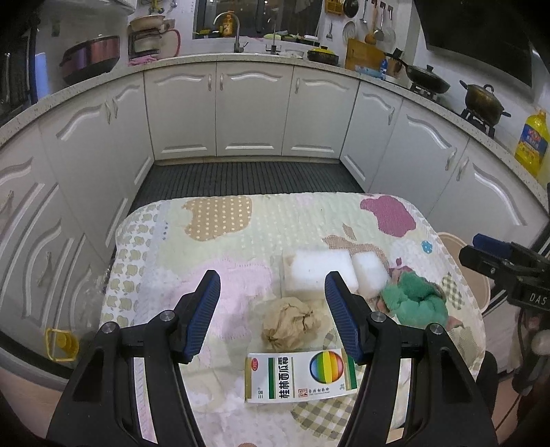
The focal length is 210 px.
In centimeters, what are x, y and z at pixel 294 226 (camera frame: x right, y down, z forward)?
(3.4, 0.3, 32.5)

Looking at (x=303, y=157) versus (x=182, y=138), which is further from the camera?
(x=303, y=157)

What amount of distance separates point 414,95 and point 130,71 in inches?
54.72

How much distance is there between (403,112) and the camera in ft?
2.66

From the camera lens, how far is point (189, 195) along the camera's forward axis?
114.2cm

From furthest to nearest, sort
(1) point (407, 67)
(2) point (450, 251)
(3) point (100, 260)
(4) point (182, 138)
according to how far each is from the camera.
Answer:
(4) point (182, 138), (1) point (407, 67), (3) point (100, 260), (2) point (450, 251)

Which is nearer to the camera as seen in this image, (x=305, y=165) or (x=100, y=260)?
(x=100, y=260)

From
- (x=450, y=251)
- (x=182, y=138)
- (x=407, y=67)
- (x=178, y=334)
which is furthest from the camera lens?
(x=182, y=138)

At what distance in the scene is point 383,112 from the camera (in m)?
0.96

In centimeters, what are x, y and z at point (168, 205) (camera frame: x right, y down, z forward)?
(-17.5, -3.2, 32.7)

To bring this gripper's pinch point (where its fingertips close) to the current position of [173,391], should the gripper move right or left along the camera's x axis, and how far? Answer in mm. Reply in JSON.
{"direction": "left", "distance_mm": 27}

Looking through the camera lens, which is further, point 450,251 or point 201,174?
point 201,174

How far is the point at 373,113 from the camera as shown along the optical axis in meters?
1.05

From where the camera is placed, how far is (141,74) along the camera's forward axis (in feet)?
2.72

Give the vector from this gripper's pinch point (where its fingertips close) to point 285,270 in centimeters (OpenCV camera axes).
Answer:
(1.6, 1.6, 10.4)

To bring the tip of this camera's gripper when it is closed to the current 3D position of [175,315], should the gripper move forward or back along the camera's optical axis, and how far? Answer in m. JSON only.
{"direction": "back", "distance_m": 0.057}

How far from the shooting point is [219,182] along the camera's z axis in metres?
1.25

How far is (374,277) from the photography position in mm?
233

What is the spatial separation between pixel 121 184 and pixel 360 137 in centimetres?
143.8

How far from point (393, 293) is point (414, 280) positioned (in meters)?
0.04

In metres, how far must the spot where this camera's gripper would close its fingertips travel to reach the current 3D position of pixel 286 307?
0.08

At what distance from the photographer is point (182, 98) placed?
1.04 metres

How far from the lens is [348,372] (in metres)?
0.15

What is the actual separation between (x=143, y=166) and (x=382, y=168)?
1.43 m

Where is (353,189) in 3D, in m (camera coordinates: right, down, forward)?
(0.544, -0.233, 1.337)

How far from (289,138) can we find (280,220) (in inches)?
47.72

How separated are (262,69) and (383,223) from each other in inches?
45.22
